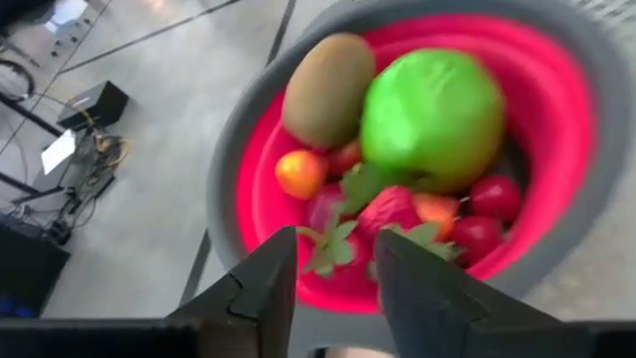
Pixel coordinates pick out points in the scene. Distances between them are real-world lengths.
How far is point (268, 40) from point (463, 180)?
2.33 metres

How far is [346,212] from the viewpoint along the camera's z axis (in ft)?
0.62

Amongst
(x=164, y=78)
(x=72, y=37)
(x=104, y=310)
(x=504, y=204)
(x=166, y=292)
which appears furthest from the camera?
(x=72, y=37)

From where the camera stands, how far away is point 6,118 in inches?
135.05

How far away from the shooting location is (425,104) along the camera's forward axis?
181mm

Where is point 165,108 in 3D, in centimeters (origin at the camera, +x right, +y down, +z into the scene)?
(-103.8, -47.9, 247.2)

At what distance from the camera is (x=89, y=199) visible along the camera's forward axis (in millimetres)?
2321

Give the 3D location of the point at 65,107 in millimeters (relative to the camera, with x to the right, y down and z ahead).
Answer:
(-1936, -550, 2741)

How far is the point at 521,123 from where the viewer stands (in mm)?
198

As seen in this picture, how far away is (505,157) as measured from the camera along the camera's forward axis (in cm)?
20.6

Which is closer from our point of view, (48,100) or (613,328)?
(613,328)

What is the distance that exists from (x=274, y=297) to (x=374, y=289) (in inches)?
3.88

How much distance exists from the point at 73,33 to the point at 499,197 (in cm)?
510.1

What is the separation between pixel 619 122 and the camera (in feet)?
0.43

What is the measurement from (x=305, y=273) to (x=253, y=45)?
7.903 feet

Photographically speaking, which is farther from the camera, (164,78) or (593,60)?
(164,78)

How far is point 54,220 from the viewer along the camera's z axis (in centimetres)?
225.1

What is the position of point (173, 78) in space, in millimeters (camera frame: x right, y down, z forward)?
(-1051, -728, 2641)

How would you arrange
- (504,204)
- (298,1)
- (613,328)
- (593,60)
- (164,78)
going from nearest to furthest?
(613,328)
(593,60)
(504,204)
(298,1)
(164,78)

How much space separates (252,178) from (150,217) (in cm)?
193.8

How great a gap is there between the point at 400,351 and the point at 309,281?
9.0cm

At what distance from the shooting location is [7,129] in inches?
133.93

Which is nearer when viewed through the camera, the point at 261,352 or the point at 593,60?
the point at 261,352
